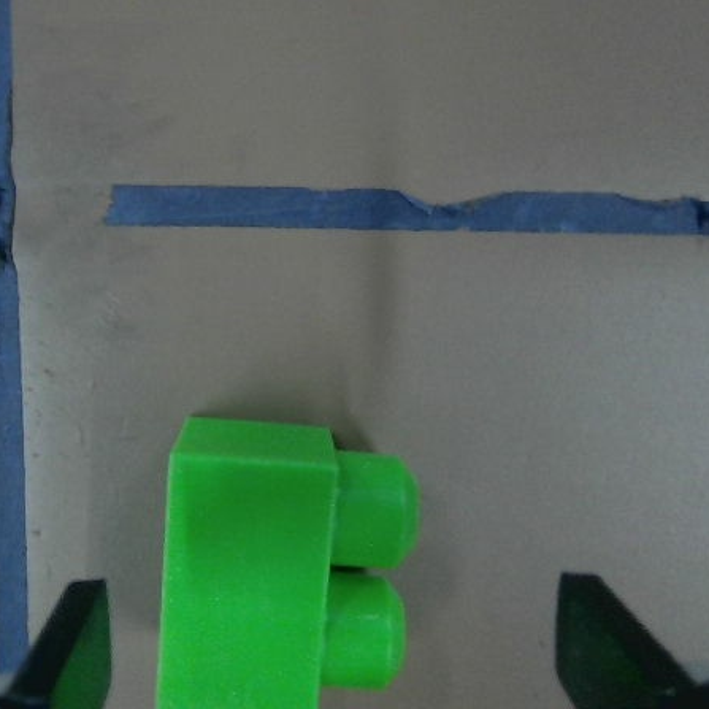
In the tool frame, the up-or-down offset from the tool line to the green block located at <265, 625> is 0.01 metres down.
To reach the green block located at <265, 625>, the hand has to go left.
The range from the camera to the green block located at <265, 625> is 0.17 metres.
